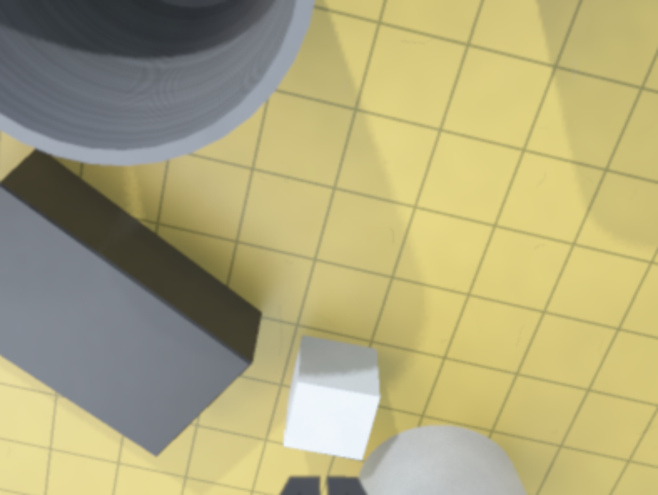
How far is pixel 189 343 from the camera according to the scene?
22.6 centimetres

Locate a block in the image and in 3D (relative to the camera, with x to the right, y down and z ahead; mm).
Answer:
(333, 397), at (1, 46, 239)

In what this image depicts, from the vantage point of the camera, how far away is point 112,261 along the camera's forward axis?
215 millimetres

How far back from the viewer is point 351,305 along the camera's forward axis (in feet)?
0.83

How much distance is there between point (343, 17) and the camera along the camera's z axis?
8.30 inches

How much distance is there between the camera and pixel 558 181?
0.23 metres

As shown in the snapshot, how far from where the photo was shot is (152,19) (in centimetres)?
19.4

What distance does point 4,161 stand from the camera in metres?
0.23

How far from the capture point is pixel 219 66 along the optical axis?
161 mm
